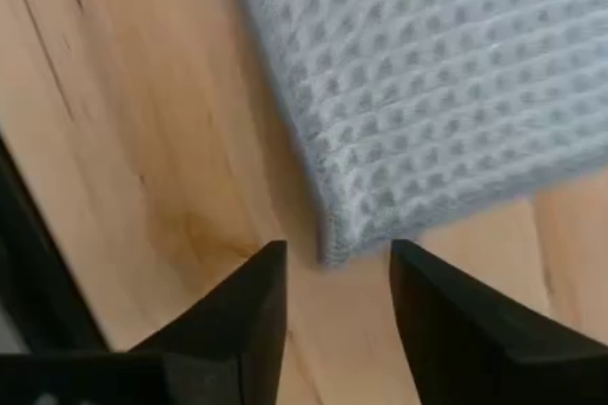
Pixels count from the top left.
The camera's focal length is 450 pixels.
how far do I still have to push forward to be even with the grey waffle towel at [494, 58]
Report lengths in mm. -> Looks like 27 millimeters.
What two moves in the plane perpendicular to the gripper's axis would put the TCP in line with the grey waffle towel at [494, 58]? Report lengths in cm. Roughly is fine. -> It's 4 centimeters to the right and 4 centimeters up.
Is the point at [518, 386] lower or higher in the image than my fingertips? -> In the image, the point at [518, 386] appears lower than the fingertips.
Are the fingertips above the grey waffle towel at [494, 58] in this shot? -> No.
